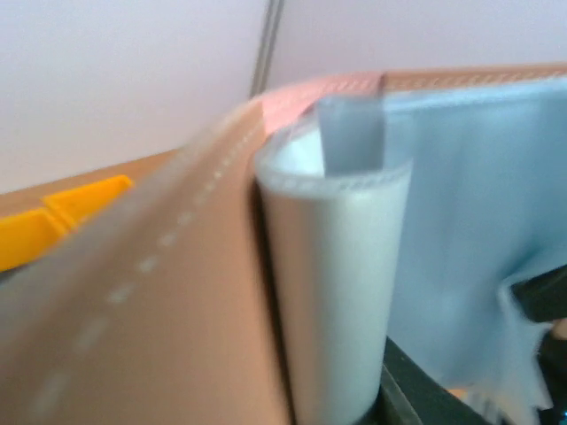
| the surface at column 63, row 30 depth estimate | 20 inches |
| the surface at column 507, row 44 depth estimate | 23 inches |
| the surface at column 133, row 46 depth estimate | 24 inches |
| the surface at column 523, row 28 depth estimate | 23 inches |
